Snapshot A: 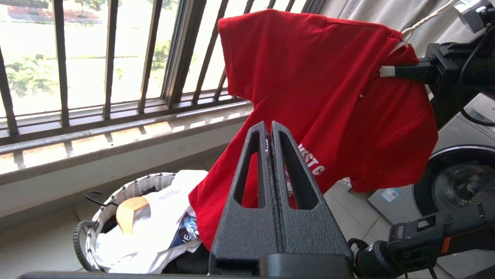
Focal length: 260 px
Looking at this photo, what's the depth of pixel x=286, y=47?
About 43.4 cm
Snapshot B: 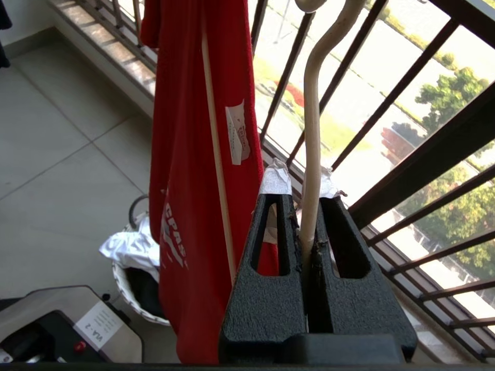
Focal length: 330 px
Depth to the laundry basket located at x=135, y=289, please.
About 96.7 cm
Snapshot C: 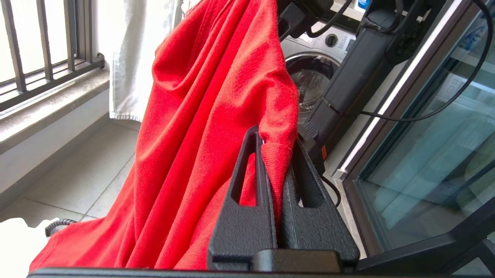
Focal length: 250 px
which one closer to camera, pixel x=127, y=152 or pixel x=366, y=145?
Pixel x=127, y=152
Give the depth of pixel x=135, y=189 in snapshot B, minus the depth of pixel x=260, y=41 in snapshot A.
93.4 cm
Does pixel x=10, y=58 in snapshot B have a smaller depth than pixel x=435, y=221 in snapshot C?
No
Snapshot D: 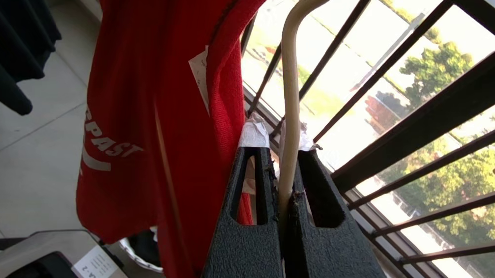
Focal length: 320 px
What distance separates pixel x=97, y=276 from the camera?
About 93.0 cm
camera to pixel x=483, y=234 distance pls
About 80.7 cm
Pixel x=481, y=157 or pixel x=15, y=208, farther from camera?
Pixel x=15, y=208
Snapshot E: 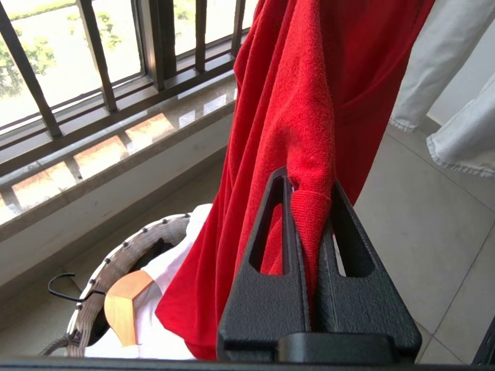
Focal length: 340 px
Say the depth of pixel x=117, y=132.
About 77.0 cm
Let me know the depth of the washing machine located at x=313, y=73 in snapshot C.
About 128.2 cm
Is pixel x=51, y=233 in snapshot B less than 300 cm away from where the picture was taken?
Yes
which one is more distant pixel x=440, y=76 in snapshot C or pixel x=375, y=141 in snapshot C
Pixel x=375, y=141 in snapshot C
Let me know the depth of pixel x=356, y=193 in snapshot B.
About 102.5 cm
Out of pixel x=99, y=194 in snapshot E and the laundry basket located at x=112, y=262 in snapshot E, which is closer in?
The laundry basket located at x=112, y=262 in snapshot E
